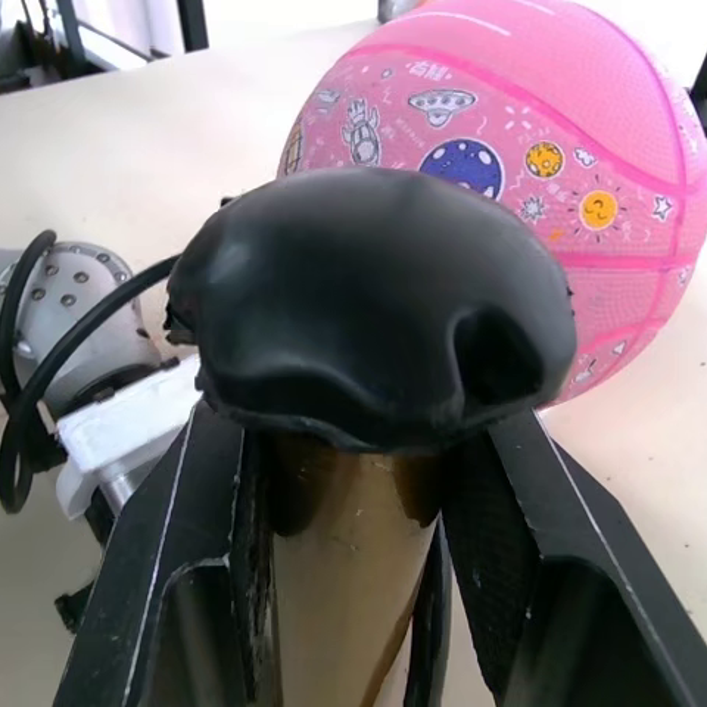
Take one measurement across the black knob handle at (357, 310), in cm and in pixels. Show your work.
Actual span ≈ 4.5 cm
Edges: (171, 310), (572, 310)
Apparent span = 572 − 171 = 401 px
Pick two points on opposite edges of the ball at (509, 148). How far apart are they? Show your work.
Actual span ≈ 15.3 cm
Edges: (368, 35), (684, 289)
Apparent span = √((684 − 368)² + (289 − 35)²) = 405 px
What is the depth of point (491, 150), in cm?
18.2
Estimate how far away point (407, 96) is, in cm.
19.7
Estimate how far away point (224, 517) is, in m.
0.063
